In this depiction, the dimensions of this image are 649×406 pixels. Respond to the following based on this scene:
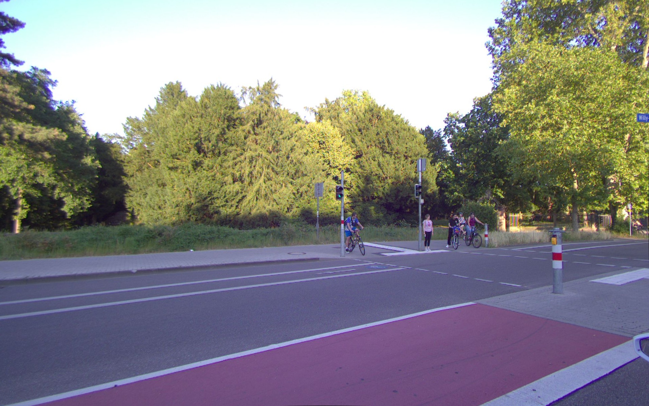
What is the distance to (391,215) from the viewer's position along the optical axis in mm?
40446

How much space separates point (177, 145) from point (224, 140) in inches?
216

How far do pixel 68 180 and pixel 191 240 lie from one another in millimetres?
28344

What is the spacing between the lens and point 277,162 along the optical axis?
3568cm

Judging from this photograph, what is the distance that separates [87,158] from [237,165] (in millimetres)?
16143

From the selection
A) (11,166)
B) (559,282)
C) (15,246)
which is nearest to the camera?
(559,282)

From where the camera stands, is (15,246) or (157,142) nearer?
(15,246)

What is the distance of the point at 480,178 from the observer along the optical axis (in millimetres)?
46447

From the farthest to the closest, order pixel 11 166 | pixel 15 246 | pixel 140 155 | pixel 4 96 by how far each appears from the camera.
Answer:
pixel 140 155 > pixel 11 166 > pixel 4 96 > pixel 15 246

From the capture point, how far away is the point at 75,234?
13779mm

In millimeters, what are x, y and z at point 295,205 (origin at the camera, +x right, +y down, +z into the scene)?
(-3393, -6, 35853)

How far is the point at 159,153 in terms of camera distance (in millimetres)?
34285

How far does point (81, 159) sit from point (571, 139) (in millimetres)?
44494

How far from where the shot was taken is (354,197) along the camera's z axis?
3904cm

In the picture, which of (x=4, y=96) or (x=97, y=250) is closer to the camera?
(x=97, y=250)

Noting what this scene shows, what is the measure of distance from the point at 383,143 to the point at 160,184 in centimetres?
2672

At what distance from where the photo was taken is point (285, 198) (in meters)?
32.8

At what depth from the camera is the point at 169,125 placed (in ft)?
124

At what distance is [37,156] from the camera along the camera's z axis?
3178 cm

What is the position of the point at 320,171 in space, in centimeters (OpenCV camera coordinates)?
(-65, -356, 3620)

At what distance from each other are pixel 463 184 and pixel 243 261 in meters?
42.1

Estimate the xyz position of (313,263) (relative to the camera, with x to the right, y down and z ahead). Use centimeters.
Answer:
(-46, 189, 1137)

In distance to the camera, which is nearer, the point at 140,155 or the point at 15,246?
the point at 15,246
